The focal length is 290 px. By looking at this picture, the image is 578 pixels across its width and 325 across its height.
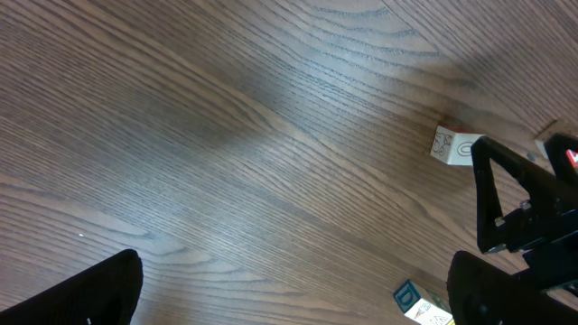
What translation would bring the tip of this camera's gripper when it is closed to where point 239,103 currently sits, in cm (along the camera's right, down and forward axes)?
(-4.2, -8.5, 15.6)

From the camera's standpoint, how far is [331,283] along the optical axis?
33.8 cm

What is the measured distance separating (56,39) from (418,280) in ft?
1.409

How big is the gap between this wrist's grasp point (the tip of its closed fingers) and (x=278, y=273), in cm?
24.3

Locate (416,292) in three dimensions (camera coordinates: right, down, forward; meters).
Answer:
(0.145, 0.149, 0.334)

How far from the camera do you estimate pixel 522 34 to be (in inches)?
10.43

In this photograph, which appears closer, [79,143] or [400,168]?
[79,143]

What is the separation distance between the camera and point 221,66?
0.239 m

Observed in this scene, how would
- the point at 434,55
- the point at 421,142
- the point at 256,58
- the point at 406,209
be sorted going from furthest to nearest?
the point at 406,209 → the point at 421,142 → the point at 434,55 → the point at 256,58

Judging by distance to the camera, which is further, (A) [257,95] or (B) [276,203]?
(B) [276,203]

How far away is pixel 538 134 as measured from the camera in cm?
30.6

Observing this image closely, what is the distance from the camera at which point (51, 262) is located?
27.8cm

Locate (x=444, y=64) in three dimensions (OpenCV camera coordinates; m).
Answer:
(0.140, -0.090, 0.265)

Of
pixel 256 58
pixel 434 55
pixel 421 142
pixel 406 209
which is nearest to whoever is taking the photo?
pixel 256 58

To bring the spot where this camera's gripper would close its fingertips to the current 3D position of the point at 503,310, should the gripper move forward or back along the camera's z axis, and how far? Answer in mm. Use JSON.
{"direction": "back", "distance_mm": 26}

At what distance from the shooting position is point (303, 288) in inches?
13.17

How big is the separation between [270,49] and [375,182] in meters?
0.163

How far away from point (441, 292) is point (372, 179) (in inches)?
7.86

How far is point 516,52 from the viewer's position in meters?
0.270

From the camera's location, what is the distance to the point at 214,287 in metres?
0.316

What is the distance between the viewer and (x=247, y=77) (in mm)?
244

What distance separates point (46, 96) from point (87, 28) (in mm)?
63

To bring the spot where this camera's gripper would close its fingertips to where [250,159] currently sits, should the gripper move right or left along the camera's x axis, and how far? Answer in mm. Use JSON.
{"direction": "left", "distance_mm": 36}

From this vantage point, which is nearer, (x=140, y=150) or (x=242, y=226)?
(x=140, y=150)

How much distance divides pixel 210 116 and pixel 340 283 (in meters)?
0.237

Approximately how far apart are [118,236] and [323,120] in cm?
22.4

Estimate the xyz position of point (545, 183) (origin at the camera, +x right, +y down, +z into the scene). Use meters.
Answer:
(0.144, 0.012, 0.165)
